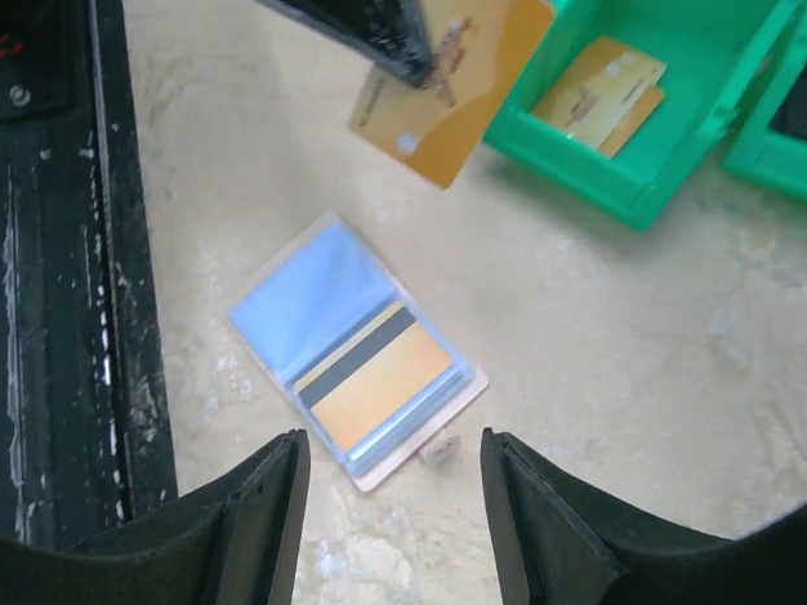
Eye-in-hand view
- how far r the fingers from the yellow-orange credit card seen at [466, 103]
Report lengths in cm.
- 14.4 centimetres
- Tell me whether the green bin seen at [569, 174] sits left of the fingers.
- nope
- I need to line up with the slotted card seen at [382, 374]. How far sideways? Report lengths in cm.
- 0.8 centimetres to the left
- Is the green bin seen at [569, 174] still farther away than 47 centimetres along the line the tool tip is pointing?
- nope
